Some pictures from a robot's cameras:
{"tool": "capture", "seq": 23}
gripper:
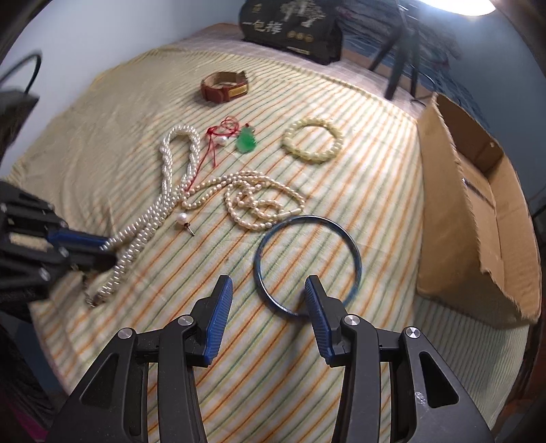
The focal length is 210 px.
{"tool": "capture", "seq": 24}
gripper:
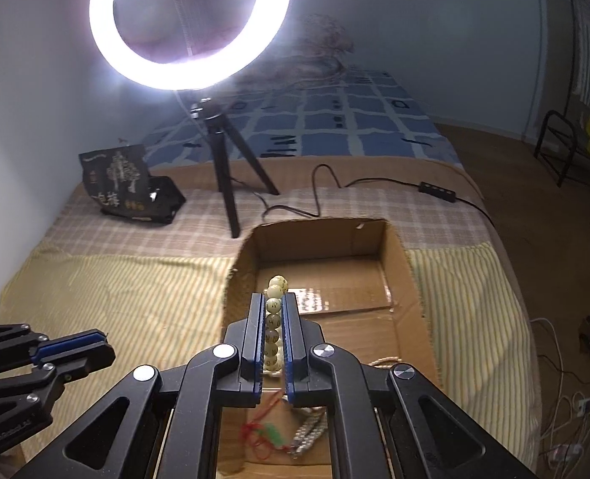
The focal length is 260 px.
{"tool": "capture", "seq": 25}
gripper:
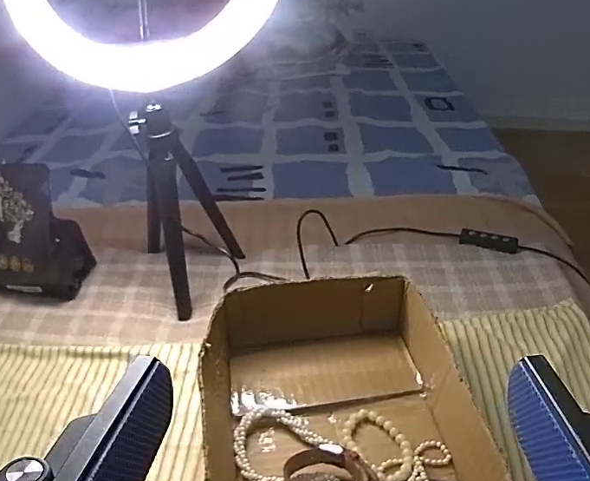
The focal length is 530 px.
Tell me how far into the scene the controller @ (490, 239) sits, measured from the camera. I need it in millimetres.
588 millimeters.
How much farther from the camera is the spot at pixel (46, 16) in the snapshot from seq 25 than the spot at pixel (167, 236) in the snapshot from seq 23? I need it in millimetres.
269 millimeters.
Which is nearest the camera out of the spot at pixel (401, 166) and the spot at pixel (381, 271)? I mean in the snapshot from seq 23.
The spot at pixel (381, 271).
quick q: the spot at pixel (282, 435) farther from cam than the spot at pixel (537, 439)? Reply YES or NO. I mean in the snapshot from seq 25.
YES.
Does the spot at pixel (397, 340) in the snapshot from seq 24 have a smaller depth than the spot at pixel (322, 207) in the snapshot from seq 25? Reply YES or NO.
YES.
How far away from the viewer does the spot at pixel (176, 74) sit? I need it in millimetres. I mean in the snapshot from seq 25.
449 millimeters.
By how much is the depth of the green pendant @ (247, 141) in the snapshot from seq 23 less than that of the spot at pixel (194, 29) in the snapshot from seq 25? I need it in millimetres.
251 millimeters.
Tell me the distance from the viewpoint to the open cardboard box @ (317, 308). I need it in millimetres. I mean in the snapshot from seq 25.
460 millimeters.
